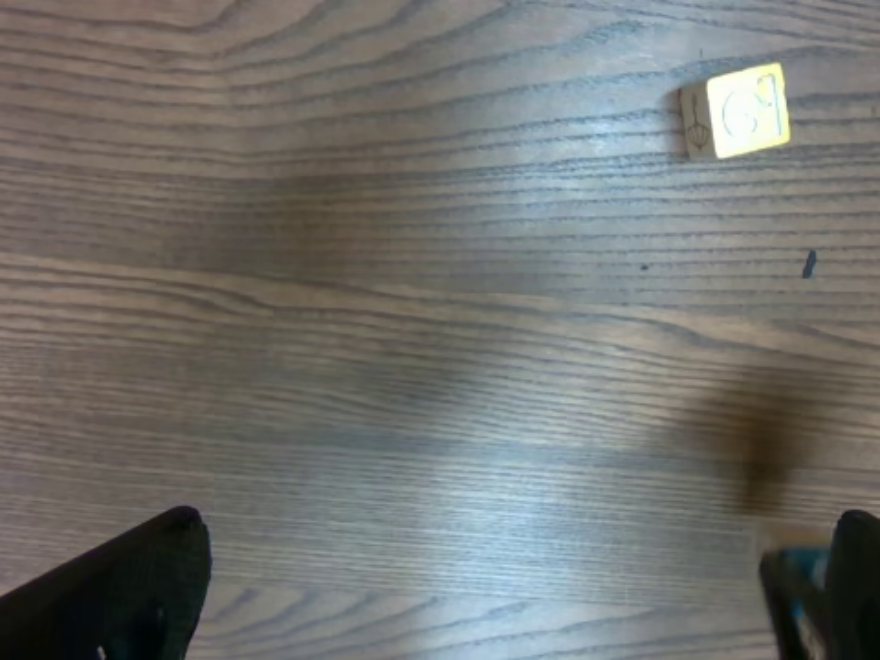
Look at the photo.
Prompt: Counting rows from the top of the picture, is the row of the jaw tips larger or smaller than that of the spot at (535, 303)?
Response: larger

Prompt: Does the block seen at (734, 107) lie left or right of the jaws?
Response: right

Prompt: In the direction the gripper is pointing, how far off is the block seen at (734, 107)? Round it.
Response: 7in

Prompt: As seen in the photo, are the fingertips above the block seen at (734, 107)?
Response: no

